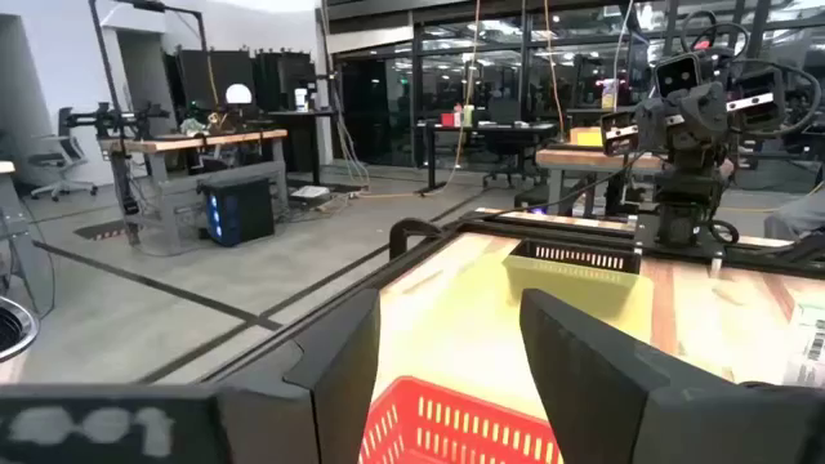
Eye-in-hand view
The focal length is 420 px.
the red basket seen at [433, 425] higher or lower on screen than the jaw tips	lower
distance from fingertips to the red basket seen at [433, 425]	210 millimetres
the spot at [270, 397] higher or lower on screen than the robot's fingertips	lower
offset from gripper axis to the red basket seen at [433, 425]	2 millimetres to the right, 165 millimetres down
